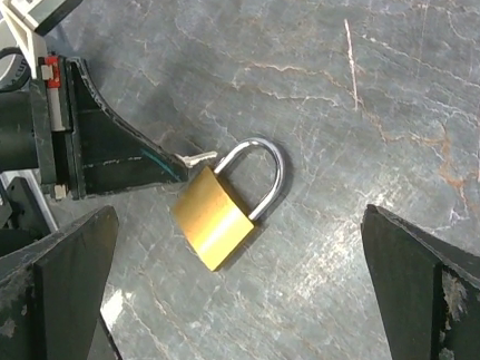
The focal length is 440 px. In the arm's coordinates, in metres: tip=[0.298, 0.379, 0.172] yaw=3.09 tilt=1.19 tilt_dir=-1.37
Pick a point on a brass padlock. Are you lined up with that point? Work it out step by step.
Brass padlock: pixel (214, 223)
Spot straight below the gripper: (373, 242)
Offset right in the picture ≈ -0.113 m
Offset up in the picture ≈ 0.018 m
Picture right, in the arm's axes = (cos(yaw), sin(yaw)) = (cos(3.09), sin(3.09)) = (-0.999, 0.052)
Picture up, in the arm's axes = (-sin(yaw), cos(yaw)) = (-0.052, -0.999)
Move = offset right · picture right + offset up · picture up = -0.113 · (-0.999, 0.052) + 0.018 · (-0.052, -0.999) = (0.112, -0.024) m
Goal = tip + move = (0.298, 0.379) + (0.112, -0.024) = (0.410, 0.355) m
Length of the move = √(0.112² + (-0.024)²) = 0.115 m
Lined up (within 0.02 m)? 0.115 ≥ 0.02, so no
